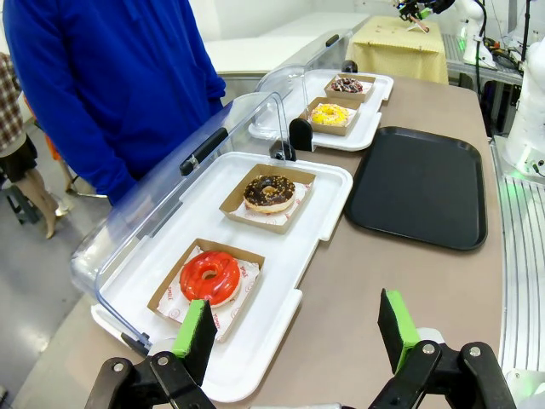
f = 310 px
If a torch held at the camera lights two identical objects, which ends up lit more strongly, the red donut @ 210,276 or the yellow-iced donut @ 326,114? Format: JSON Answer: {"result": "the red donut"}
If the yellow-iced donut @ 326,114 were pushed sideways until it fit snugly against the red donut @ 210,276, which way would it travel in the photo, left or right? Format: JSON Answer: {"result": "left"}
